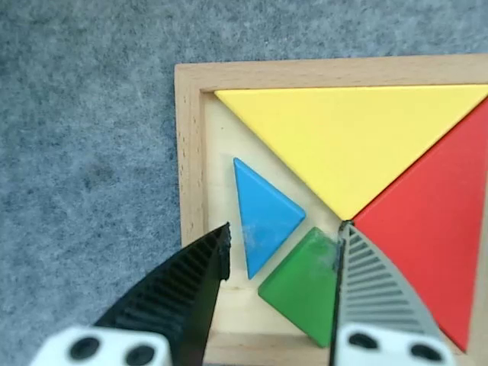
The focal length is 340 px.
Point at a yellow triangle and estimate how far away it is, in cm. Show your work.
Pixel: (351, 137)
Opposite edges: (351, 88), (354, 215)
Size in the image = sqrt((354 - 351)^2 + (215 - 88)^2) = 127 px
True size: about 4.6 cm
Depth = focal length * true size / size in the image = 340 * 4.6 / 127 = 12.3 cm
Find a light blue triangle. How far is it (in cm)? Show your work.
Pixel: (263, 213)
Opposite edges: (240, 218), (303, 210)
Size in the image = sqrt((303 - 240)^2 + (218 - 210)^2) = 64 px
True size: about 2.4 cm
Depth = focal length * true size / size in the image = 340 * 2.4 / 64 = 12.8 cm
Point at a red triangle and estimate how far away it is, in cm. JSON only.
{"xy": [427, 252], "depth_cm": 12.9}
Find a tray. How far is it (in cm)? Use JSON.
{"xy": [189, 152], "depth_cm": 13.2}
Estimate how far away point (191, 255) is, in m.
0.109
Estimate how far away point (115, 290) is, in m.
0.154
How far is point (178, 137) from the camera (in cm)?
13.2
